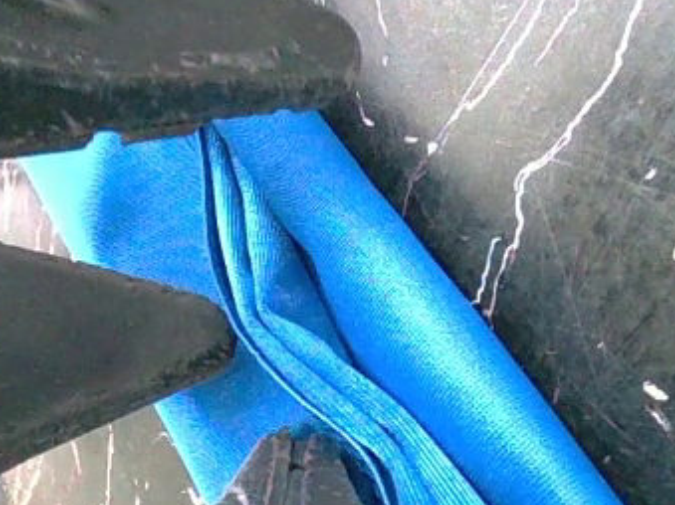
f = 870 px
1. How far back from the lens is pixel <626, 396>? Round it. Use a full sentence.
The distance from the camera to pixel <626, 396> is 0.11 m.
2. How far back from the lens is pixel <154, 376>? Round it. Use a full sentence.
The distance from the camera to pixel <154, 376> is 0.14 m.
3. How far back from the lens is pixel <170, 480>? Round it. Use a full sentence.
The distance from the camera to pixel <170, 480> is 0.21 m.
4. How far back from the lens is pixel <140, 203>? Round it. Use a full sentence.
The distance from the camera to pixel <140, 203> is 0.18 m.
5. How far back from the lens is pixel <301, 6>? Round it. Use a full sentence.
The distance from the camera to pixel <301, 6> is 0.11 m.
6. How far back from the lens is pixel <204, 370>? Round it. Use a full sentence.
The distance from the camera to pixel <204, 370> is 0.15 m.
